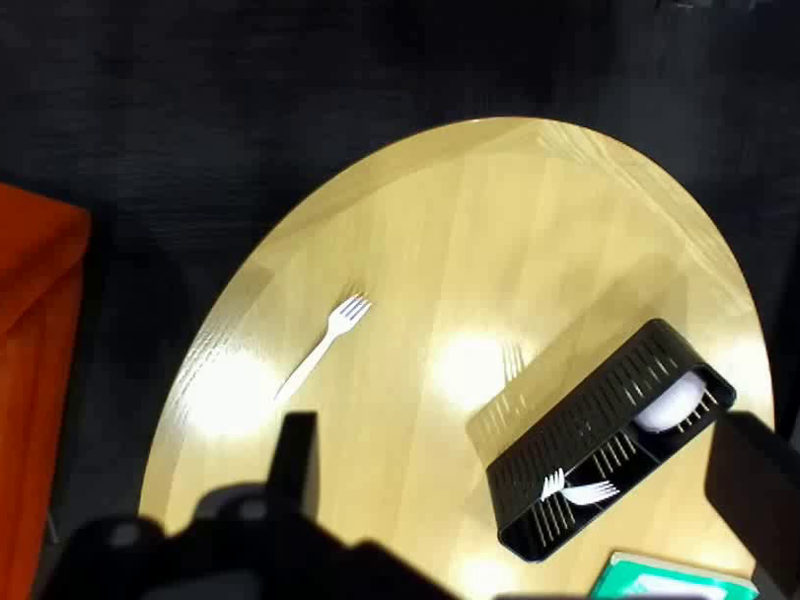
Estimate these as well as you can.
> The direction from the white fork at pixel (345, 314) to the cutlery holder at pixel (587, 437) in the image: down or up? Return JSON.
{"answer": "down"}
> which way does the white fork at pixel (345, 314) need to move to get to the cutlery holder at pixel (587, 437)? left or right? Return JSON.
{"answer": "right"}
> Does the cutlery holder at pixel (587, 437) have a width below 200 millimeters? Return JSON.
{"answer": true}
